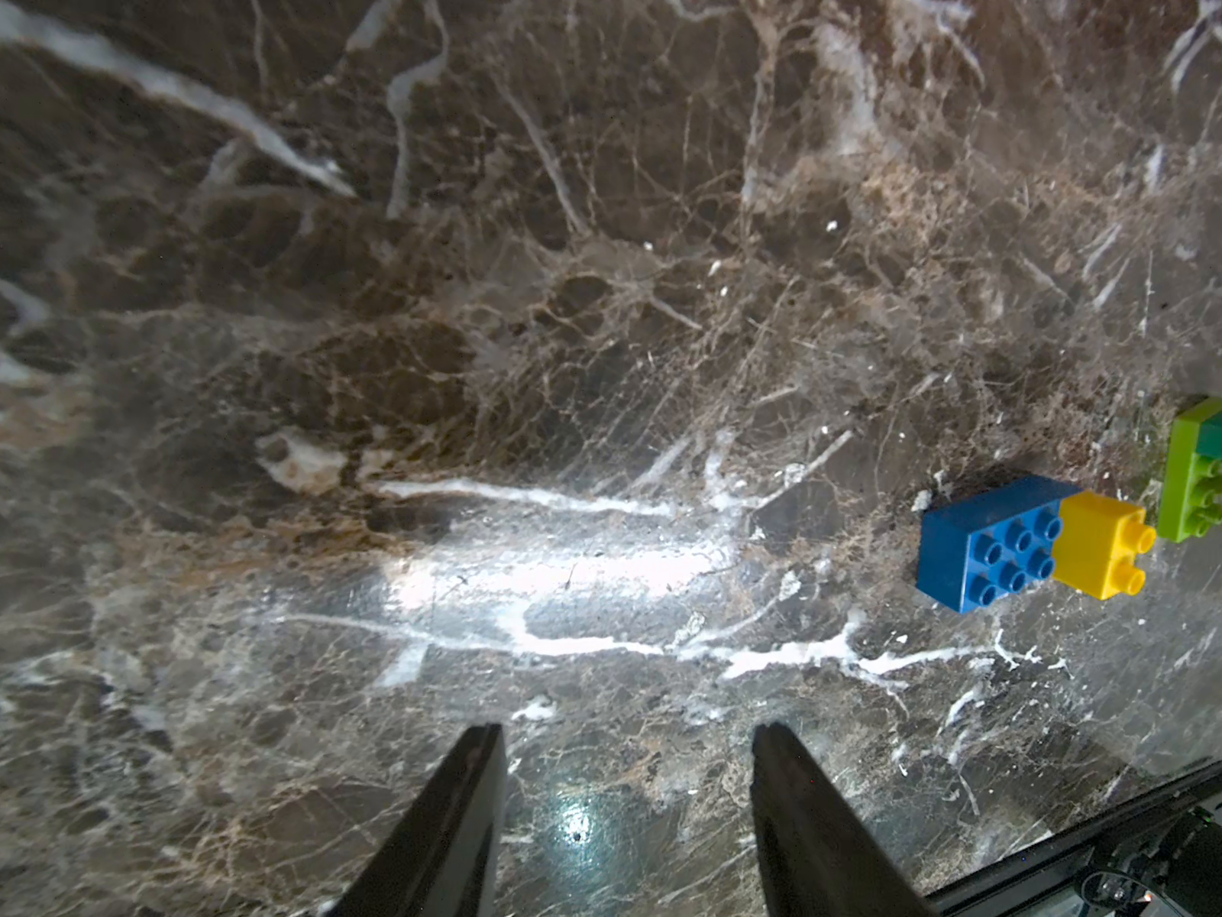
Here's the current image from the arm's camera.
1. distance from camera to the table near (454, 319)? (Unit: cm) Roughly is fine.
I'd estimate 12 cm.
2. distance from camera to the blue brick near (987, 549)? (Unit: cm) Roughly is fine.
I'd estimate 18 cm.
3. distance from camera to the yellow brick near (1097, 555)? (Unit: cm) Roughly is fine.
I'd estimate 19 cm.
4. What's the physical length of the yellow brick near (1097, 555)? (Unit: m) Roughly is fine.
Maybe 0.03 m.
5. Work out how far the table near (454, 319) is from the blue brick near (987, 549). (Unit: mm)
Straight line: 187 mm.
